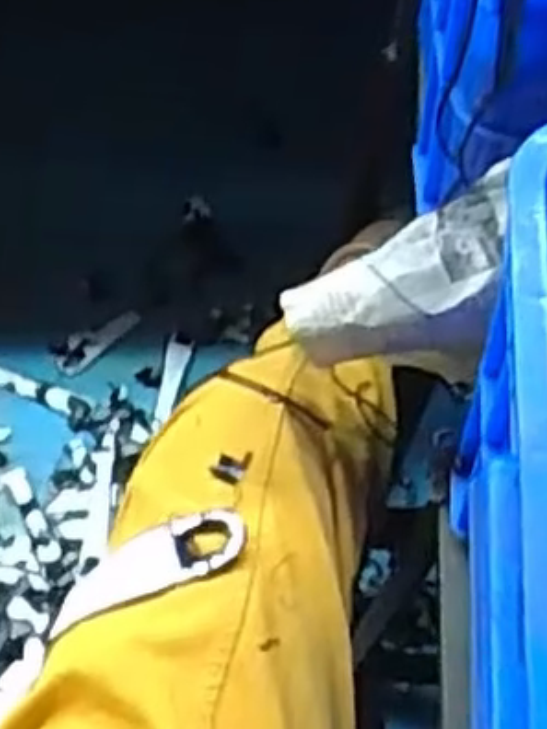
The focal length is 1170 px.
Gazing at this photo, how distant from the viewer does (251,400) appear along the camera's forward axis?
549 mm

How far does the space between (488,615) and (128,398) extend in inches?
32.87

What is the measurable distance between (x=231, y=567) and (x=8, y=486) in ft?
2.161

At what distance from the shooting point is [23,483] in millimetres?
1112

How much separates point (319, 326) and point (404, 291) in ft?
0.132

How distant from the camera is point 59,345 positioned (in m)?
1.183

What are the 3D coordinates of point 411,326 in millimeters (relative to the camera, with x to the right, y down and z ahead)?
(61, -17, 511)

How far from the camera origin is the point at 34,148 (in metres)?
1.318

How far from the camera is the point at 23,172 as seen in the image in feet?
4.395

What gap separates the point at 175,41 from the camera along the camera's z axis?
127.3cm

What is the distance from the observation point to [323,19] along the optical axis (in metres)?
1.249

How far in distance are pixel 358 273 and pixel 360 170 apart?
80.2cm

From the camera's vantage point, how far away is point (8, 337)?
1.187 meters

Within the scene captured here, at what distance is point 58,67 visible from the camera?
4.093 ft

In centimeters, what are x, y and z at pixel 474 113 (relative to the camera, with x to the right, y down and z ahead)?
(8.6, -10.8, 49.7)

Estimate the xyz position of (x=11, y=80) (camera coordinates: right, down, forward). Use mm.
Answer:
(-278, -304, 1252)

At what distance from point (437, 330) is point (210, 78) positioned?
0.839 meters
